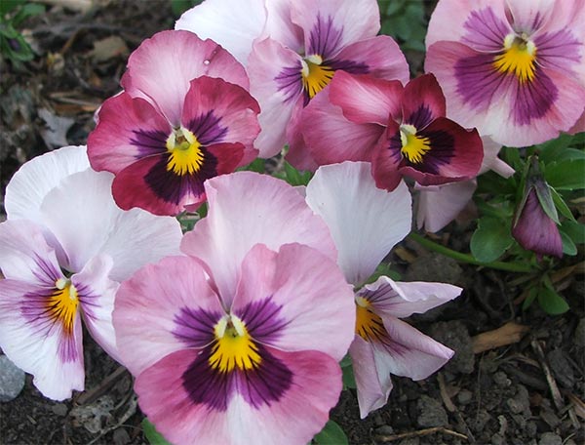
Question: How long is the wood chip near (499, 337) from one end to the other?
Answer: 1.9 cm.

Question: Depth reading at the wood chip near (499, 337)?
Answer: 40.4 cm.

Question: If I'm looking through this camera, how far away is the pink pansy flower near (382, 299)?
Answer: 30.7 cm.

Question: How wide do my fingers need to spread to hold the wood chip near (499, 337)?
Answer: 0.6 cm.

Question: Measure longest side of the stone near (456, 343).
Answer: 1.8 cm.

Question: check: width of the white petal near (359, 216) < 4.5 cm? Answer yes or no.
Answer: Yes.

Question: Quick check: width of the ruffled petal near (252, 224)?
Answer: 3.1 cm.

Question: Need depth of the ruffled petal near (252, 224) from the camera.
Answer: 28.8 cm.

